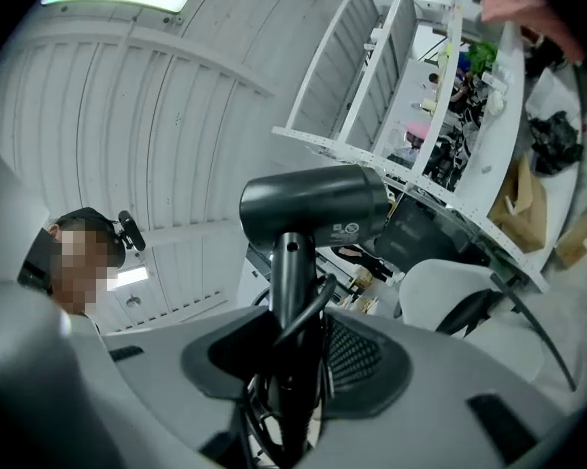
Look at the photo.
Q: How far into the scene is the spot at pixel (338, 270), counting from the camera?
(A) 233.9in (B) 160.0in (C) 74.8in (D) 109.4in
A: A
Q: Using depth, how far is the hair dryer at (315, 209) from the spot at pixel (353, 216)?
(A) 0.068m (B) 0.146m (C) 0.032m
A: C
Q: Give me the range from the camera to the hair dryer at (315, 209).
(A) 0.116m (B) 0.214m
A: A
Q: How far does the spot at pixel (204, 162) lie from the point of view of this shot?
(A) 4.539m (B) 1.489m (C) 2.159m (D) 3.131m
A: B
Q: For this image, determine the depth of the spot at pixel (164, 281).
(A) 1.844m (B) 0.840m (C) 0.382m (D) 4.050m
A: A
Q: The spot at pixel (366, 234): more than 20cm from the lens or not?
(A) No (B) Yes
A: A
